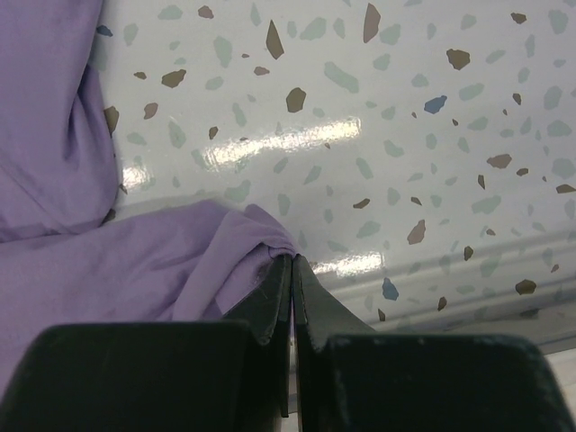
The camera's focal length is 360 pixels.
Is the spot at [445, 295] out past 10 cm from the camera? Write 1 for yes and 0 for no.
1
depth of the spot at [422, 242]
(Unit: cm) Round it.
Along the camera's viewing axis, the spot at [422, 242] is 30 cm out.
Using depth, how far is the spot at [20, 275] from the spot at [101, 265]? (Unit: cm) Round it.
distance from the spot at [20, 275] to the spot at [101, 265] is roughly 6 cm
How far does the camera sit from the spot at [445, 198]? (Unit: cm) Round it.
The spot at [445, 198] appears at a camera distance of 29 cm.
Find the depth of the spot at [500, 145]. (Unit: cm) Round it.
From the viewpoint of this photo, the spot at [500, 145] is 29 cm away.
